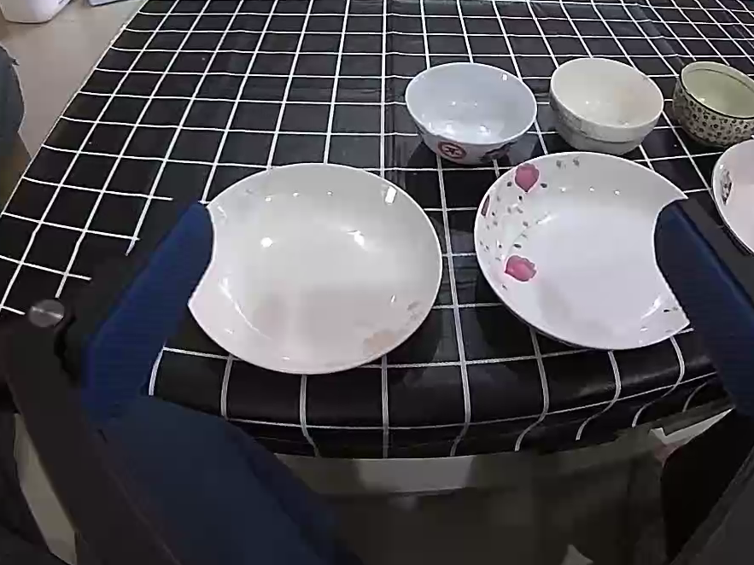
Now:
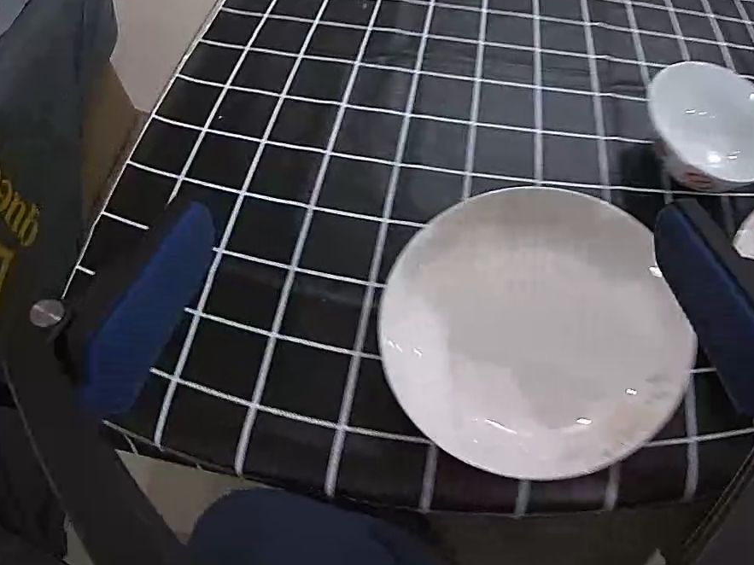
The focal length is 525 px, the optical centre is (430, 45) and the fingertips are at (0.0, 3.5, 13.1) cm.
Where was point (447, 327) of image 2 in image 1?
[247, 273]
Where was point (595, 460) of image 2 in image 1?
[359, 360]
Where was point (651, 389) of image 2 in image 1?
[410, 314]
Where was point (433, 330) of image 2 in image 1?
[235, 275]
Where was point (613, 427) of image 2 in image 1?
[379, 341]
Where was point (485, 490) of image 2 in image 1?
[278, 404]
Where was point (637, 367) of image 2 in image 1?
[401, 298]
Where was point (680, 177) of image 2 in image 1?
[437, 149]
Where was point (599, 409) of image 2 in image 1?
[370, 331]
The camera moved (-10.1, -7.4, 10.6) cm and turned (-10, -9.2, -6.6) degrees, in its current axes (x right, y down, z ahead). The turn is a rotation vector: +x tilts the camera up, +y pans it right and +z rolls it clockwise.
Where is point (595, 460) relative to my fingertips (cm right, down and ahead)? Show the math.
Same point in image 1: (359, 360)
Lens distortion: too large to triangulate
Depth ~ 19.1 cm
Right of the camera ~ 8.2 cm
Down from the camera ~ 20.7 cm
From the fingertips = (right, down, depth) - fingertips = (8.2, 20.7, 19.1) - (0.0, 3.5, 13.1) = (8.2, 17.2, 6.0) cm
Between the fingers? no
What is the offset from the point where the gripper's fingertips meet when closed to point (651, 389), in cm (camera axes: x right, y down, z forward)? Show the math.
Same point in image 1: (410, 314)
Lens distortion: too large to triangulate
Depth ~ 22.8 cm
Right of the camera ~ 12.4 cm
Down from the camera ~ 19.3 cm
From the fingertips = (right, down, depth) - fingertips = (12.4, 19.3, 22.8) - (0.0, 3.5, 13.1) = (12.4, 15.8, 9.7) cm
Between the fingers? no
